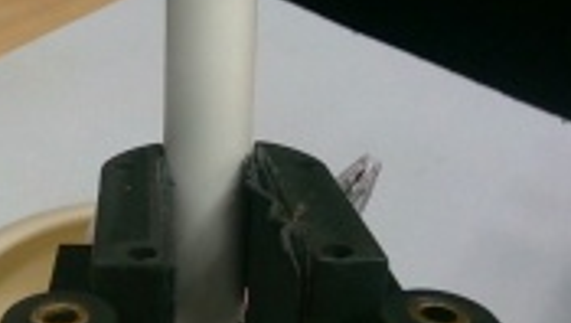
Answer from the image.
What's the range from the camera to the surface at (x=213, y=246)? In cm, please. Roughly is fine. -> about 9 centimetres
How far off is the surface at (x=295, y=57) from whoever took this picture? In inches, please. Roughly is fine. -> about 16 inches
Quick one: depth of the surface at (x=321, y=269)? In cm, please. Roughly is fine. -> about 7 centimetres
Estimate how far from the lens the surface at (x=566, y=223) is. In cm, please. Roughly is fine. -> about 35 centimetres
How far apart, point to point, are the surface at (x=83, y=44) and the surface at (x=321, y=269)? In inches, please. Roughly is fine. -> about 14 inches
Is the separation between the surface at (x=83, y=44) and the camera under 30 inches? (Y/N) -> Y
